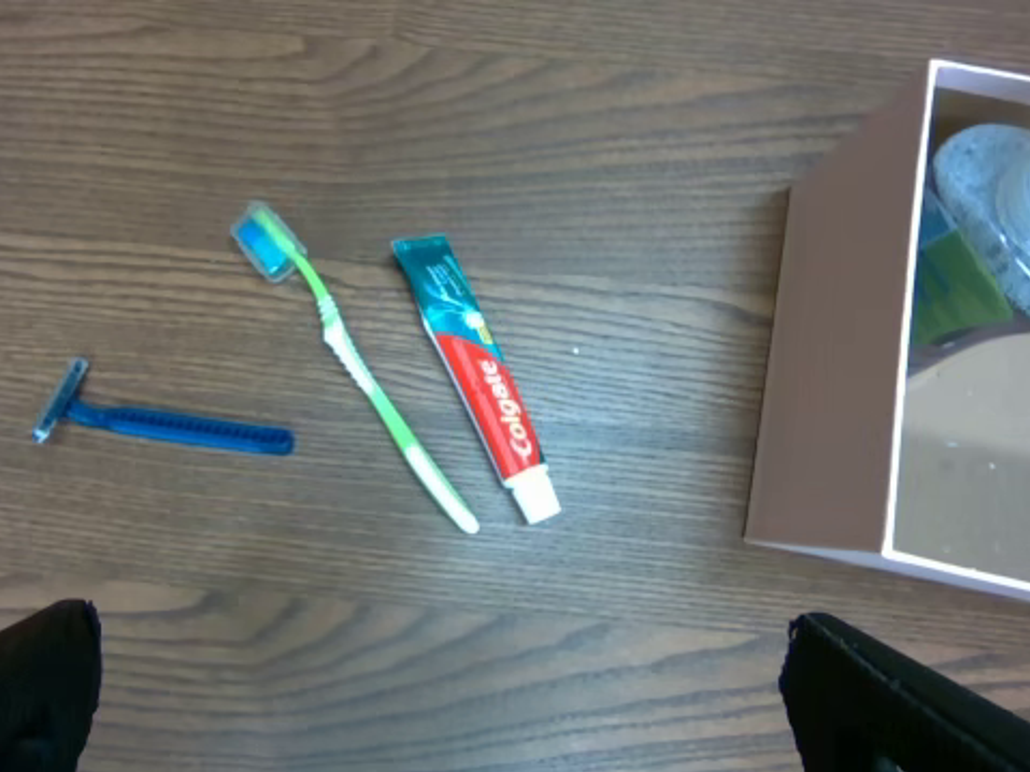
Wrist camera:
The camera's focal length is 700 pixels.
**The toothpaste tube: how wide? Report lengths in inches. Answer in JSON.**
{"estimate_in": 1.0}

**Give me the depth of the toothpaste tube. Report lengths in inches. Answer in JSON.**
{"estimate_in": 12.7}

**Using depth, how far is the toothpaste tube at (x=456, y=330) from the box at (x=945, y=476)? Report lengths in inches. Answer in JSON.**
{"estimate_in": 9.5}

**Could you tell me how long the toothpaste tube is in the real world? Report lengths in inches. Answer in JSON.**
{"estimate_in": 5.7}

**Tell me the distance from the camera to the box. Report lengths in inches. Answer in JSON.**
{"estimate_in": 12.9}

